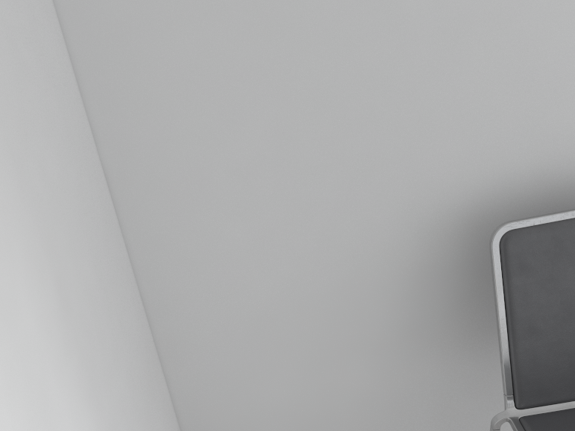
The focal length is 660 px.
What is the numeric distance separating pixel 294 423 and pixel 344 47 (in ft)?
2.79

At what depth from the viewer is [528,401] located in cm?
130

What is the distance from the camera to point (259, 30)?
3.90ft

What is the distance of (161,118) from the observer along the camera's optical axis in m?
1.24

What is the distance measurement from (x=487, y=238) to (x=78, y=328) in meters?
0.84

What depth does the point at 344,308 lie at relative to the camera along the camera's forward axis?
4.66 ft

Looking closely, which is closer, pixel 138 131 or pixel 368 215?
pixel 138 131

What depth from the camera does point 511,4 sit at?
1.20 metres

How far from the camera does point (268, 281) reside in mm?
1384

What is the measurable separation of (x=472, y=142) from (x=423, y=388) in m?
0.58

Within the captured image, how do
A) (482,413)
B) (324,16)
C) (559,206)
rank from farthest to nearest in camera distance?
(482,413) → (559,206) → (324,16)

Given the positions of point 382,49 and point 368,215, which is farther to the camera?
point 368,215

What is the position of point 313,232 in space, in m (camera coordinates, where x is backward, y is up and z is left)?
(-1.35, -0.03, -0.05)

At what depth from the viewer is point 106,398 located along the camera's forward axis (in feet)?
3.40

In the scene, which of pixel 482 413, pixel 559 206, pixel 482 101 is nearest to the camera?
pixel 482 101

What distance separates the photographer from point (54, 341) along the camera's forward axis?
2.86 feet

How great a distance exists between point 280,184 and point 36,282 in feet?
1.88

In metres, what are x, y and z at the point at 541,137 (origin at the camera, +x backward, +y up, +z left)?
(-1.30, 0.15, -0.49)

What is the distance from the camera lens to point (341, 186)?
4.31ft

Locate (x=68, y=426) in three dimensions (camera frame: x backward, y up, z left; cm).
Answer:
(-87, -28, 29)

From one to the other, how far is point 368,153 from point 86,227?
55 cm

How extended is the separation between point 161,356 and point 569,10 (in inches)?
41.9

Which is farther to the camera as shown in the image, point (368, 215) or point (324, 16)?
point (368, 215)
